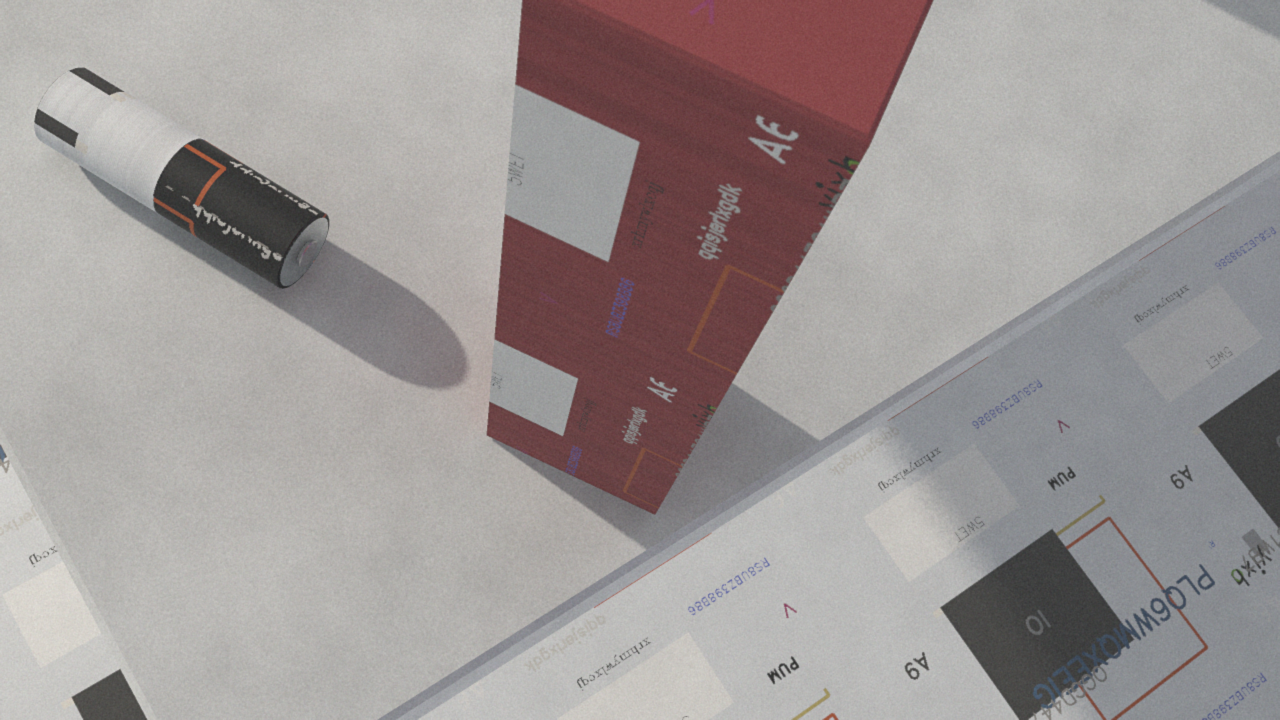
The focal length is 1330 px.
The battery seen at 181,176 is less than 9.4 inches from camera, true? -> no
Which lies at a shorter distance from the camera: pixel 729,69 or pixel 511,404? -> pixel 729,69
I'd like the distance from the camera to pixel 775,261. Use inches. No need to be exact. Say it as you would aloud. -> seven inches
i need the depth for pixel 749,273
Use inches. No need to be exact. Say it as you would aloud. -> eight inches
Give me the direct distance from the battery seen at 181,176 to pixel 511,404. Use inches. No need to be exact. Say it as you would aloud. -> four inches
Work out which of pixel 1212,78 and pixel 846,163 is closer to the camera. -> pixel 846,163
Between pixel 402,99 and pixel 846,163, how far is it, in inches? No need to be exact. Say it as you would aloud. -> eight inches
